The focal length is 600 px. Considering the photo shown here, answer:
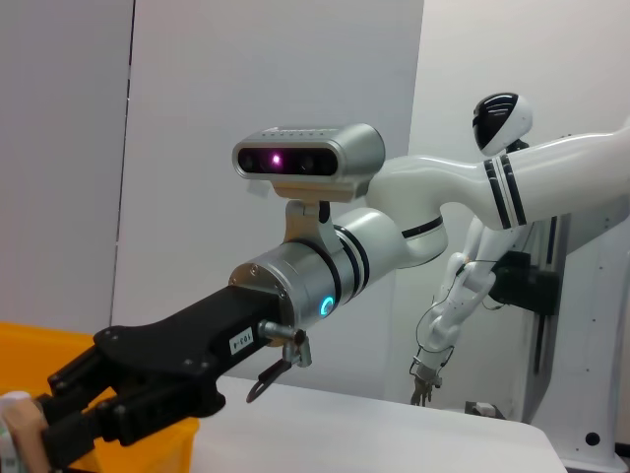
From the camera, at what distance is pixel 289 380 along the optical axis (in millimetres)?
850

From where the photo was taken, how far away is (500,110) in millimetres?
1997

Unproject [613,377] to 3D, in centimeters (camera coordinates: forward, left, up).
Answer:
(192.2, -96.8, -43.9)

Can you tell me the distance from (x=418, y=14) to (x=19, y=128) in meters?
0.519

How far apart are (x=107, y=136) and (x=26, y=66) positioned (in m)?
0.185

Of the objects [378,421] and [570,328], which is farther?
[570,328]

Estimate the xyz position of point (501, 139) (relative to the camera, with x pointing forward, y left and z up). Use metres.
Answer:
(2.004, -0.640, 0.332)

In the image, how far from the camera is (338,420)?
2.313 feet

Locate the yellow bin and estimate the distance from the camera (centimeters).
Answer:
(34,345), 50.8 centimeters

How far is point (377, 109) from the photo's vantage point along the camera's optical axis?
2.694ft

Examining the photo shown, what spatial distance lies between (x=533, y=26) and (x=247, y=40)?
2.153 metres

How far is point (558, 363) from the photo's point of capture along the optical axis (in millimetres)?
1924

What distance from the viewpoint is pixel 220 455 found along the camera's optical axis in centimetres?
58.0

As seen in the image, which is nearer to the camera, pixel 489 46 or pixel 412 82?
pixel 412 82

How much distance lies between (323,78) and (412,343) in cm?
201.3

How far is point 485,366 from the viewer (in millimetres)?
2492

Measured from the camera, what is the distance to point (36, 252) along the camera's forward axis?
0.704 meters

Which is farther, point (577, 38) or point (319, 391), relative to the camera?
point (577, 38)
